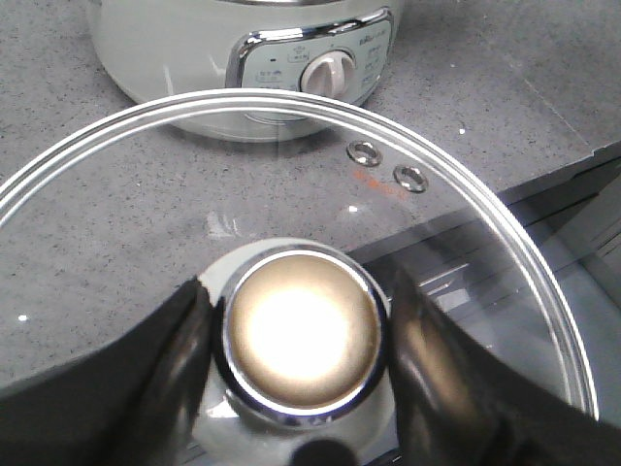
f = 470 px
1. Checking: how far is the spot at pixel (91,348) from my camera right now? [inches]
11 in
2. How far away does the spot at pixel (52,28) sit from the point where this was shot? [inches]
17 in
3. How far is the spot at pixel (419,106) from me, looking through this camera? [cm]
44 cm
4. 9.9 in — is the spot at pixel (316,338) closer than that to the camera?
yes
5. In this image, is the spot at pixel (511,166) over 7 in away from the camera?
yes
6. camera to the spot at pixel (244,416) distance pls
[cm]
11 cm
